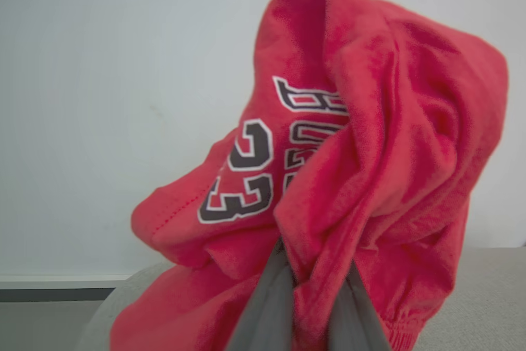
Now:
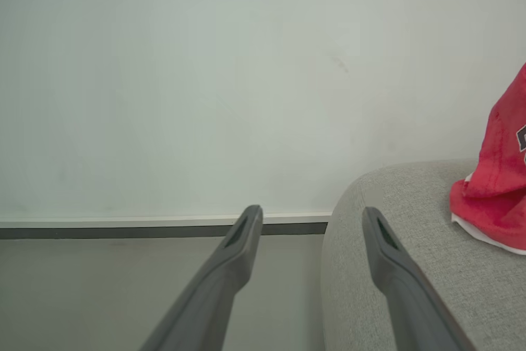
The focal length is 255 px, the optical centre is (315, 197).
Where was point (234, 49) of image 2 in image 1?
[34, 73]
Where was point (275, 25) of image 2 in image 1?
[96, 57]
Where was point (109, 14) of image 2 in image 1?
out of view
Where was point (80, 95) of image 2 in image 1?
out of view
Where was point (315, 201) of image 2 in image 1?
[151, 260]
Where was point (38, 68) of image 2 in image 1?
out of view
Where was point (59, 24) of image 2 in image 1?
out of view
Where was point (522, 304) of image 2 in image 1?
out of view
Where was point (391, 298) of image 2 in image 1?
on the gripper
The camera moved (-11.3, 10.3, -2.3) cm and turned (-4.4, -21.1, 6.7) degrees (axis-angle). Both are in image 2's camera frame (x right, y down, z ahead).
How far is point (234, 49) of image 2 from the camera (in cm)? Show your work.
Match in image 1: (34, 73)
Lens distortion: too large to triangulate
Estimated depth ≈ 44.4 cm
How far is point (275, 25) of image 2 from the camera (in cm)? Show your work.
Match in image 1: (96, 57)
Lens distortion: too large to triangulate
Estimated depth ≈ 42.7 cm
